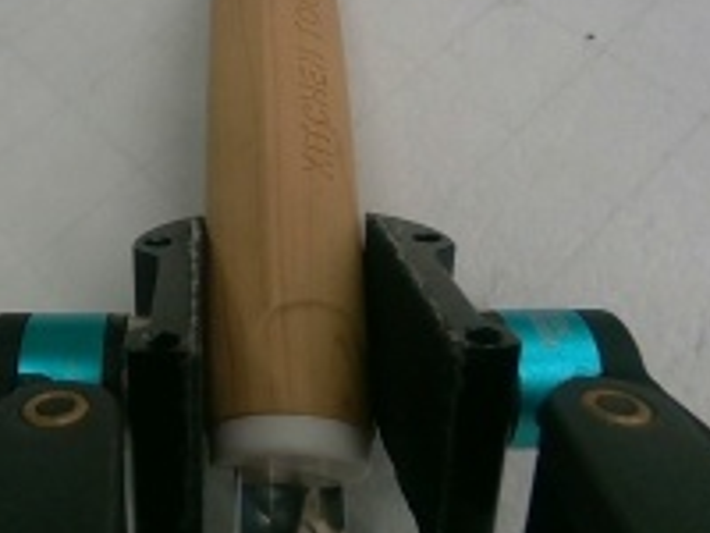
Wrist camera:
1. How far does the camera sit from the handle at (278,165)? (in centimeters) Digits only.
9.2
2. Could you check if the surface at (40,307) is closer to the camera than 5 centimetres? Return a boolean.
False
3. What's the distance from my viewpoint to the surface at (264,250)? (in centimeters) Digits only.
8.8
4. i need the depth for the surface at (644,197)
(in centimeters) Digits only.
13.0
